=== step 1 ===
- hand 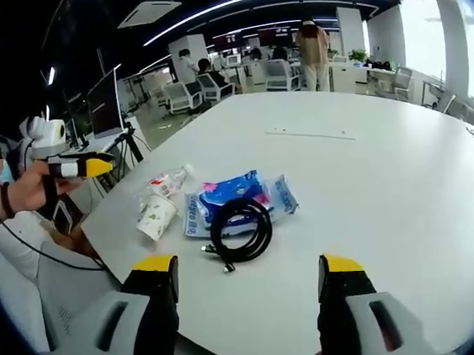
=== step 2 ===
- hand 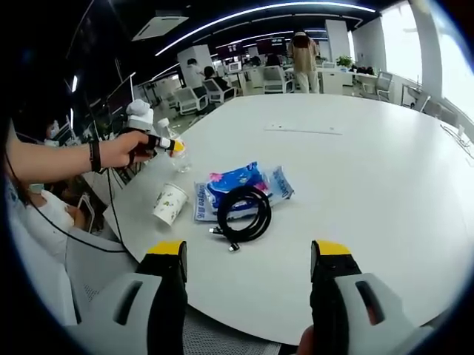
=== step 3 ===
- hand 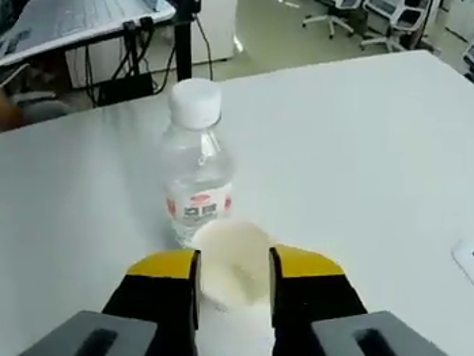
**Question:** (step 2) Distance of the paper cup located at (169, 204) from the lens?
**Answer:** The paper cup located at (169, 204) sits about 298 mm away.

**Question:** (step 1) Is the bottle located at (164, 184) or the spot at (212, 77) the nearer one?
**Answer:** the bottle located at (164, 184)

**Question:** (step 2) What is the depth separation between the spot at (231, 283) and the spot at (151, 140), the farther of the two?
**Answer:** 117 mm behind.

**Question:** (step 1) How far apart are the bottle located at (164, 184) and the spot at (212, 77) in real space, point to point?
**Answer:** Just about 2740 mm.

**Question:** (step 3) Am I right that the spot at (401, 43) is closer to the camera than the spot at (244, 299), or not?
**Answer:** no

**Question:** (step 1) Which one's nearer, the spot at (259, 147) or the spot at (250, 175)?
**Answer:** The spot at (250, 175), I think.

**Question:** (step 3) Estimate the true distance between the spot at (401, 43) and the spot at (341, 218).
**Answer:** 2865 mm or so.

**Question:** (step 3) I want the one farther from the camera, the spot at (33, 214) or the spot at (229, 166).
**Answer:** My answer is the spot at (33, 214).

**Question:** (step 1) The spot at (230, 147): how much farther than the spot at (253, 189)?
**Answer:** Looks like 218 mm.

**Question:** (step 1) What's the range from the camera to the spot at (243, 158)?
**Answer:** 471 mm or so.

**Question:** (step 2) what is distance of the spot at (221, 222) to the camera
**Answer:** Roughly 272 mm from the viewpoint.

